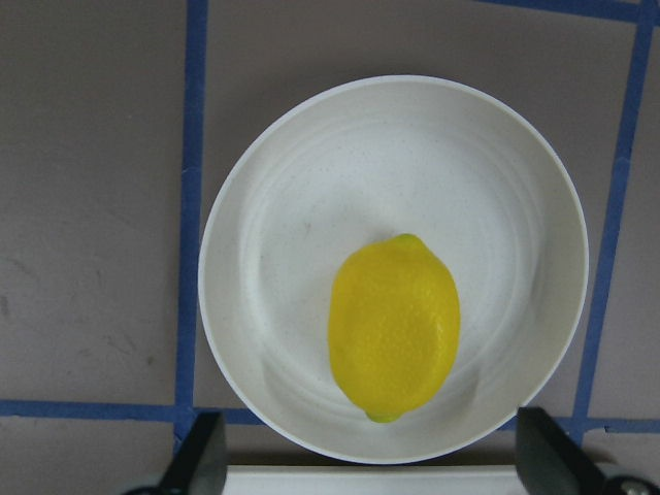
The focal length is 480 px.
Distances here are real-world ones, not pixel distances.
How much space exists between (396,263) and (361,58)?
0.358 feet

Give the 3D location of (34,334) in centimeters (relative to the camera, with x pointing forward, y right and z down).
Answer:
(25.4, -15.8, 4.6)

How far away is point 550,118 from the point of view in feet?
0.848

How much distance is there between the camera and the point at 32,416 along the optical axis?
10.30 inches

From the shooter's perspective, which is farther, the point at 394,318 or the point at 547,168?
the point at 547,168

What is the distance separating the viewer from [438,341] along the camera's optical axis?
0.684 ft

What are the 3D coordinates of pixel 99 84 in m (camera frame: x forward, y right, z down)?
(0.235, -0.114, -0.080)

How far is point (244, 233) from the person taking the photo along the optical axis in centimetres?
24.5

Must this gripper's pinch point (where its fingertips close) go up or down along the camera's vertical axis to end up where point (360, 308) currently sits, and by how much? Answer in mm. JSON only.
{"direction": "up", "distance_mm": 31}

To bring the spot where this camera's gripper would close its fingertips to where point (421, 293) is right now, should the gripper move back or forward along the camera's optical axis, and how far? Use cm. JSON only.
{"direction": "forward", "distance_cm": 4.7}

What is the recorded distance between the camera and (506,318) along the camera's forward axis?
271 millimetres

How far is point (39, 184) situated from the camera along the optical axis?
0.240 m

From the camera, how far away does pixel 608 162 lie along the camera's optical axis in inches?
10.46

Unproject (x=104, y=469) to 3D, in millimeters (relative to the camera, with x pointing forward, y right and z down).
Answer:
(271, -129, 126)

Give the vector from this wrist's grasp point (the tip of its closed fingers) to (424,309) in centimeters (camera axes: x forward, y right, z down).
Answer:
(4.6, 2.8, -3.1)

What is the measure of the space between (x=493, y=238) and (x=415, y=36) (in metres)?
0.114

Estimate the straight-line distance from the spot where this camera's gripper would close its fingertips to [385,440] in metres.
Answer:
0.115

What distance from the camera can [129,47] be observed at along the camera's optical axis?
0.764ft

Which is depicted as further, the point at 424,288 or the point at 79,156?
the point at 79,156

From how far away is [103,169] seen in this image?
24.2cm

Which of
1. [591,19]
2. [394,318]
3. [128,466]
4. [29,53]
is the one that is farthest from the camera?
[128,466]

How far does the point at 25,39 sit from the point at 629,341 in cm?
36.5

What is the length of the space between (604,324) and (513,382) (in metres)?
0.071

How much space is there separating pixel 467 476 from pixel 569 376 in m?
0.085

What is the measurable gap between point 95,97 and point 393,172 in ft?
0.504

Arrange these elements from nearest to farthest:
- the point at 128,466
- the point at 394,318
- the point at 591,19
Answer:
1. the point at 394,318
2. the point at 591,19
3. the point at 128,466
